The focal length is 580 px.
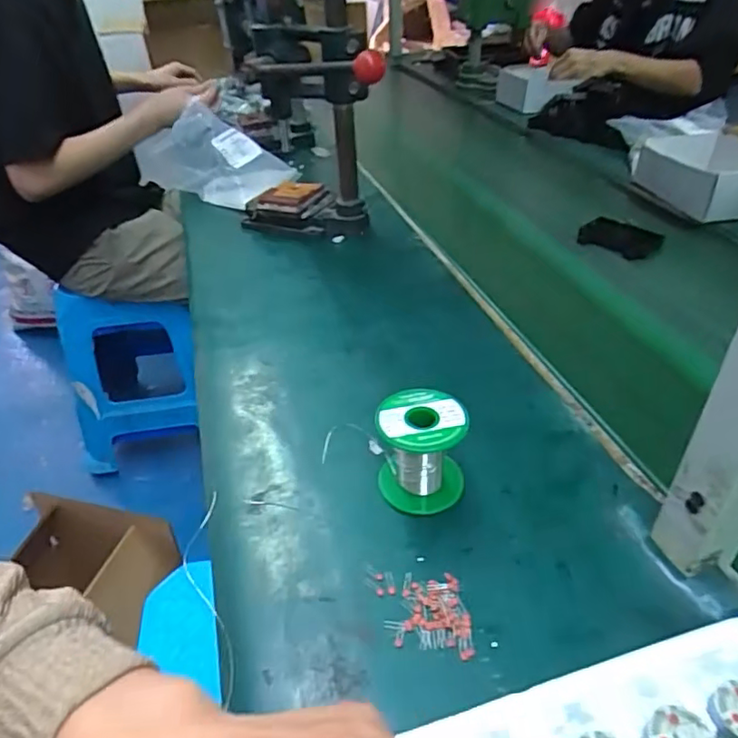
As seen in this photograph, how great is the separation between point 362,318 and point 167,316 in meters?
0.73

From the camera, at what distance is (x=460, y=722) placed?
29.2 centimetres

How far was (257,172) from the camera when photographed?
3.468 feet

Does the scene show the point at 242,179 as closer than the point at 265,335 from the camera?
No

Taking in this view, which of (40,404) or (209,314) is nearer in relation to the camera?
(209,314)

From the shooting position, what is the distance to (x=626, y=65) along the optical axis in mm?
1405

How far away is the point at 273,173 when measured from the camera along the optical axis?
1067mm

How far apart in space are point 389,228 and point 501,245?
36.5 centimetres

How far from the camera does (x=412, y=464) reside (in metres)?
0.45

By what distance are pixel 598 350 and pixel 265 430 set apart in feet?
1.62

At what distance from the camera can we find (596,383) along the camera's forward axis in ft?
2.58

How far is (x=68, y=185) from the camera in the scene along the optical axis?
3.435ft

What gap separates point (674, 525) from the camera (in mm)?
393

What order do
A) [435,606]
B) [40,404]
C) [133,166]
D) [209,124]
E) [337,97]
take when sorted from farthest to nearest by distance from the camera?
[40,404]
[133,166]
[209,124]
[337,97]
[435,606]

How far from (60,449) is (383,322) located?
4.482 ft

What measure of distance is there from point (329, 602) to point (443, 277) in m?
0.48

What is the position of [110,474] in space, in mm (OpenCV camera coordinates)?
(-678, 277, 1524)

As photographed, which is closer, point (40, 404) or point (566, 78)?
point (566, 78)

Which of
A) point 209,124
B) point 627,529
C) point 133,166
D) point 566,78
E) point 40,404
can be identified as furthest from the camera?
point 40,404

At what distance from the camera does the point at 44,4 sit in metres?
0.99

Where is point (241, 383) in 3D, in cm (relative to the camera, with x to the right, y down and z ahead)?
(-13.3, 1.5, 60.7)

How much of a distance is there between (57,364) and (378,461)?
1.85 metres

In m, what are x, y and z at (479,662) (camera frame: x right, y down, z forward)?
(0.069, 0.184, 0.364)
